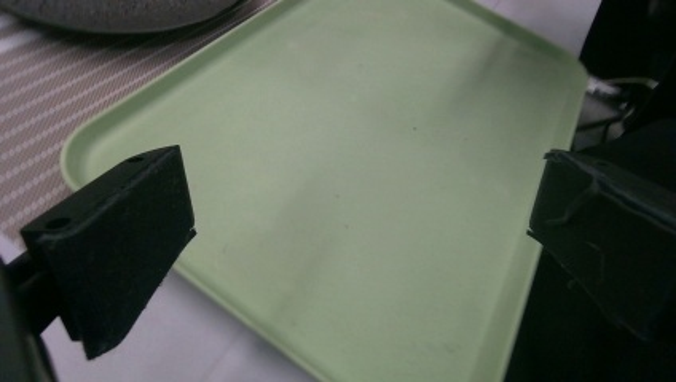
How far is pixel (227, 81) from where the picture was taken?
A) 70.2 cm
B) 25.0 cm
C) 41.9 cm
B
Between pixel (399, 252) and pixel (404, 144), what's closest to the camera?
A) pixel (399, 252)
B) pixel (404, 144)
A
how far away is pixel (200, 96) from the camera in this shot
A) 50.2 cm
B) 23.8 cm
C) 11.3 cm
B
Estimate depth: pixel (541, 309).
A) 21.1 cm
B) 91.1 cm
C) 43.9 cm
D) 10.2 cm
A
